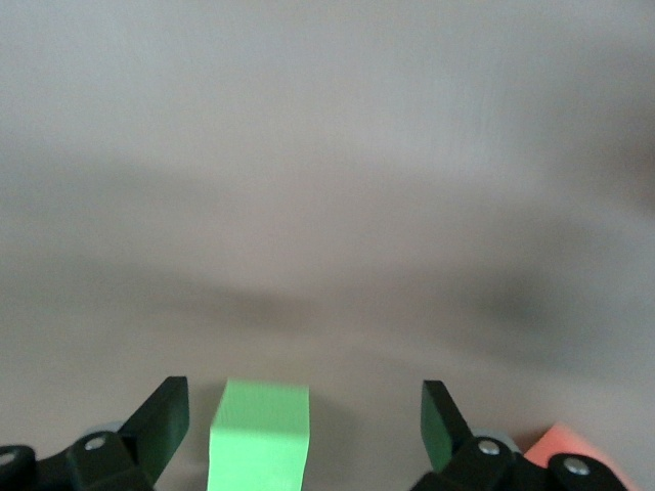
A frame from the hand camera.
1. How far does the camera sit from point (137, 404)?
Close to 28.3 cm.
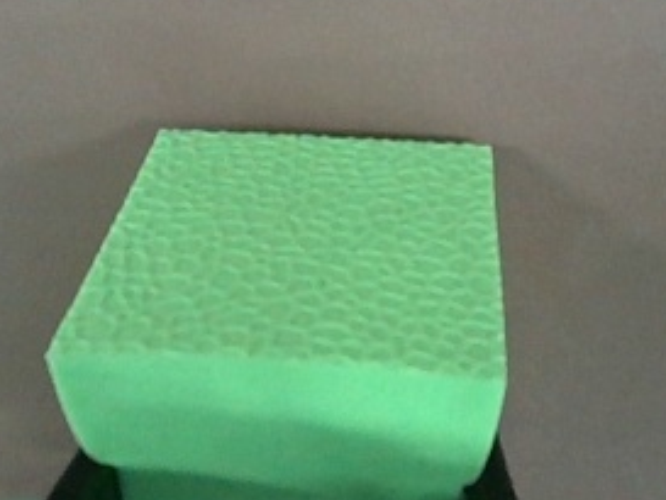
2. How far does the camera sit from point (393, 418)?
Close to 12.1 cm.
